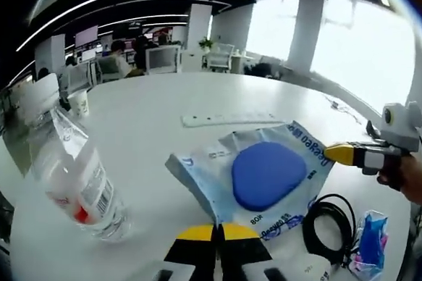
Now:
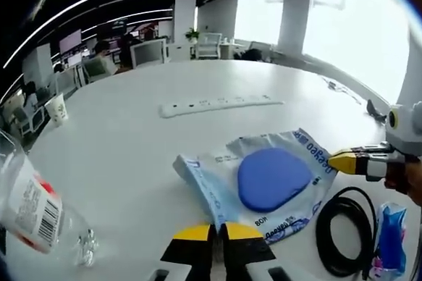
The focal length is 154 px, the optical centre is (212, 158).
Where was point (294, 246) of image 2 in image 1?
[285, 233]
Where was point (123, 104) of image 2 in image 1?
[145, 109]
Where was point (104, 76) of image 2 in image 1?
[118, 76]
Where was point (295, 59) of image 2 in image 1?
[303, 76]
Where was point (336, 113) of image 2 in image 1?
[333, 132]
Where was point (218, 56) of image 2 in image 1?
[228, 68]
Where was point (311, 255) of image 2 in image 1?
[298, 242]
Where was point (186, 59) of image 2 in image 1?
[197, 67]
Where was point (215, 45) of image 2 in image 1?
[227, 56]
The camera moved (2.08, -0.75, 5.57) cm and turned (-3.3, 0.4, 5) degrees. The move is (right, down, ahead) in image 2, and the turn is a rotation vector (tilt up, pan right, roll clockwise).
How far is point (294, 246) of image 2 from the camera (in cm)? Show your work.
In image 1: (285, 233)
Lens distortion: too large to triangulate
Depth by eye ≈ 12.0 cm
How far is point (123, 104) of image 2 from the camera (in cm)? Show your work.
In image 1: (145, 109)
Lens distortion: too large to triangulate
Depth by eye ≈ 31.6 cm
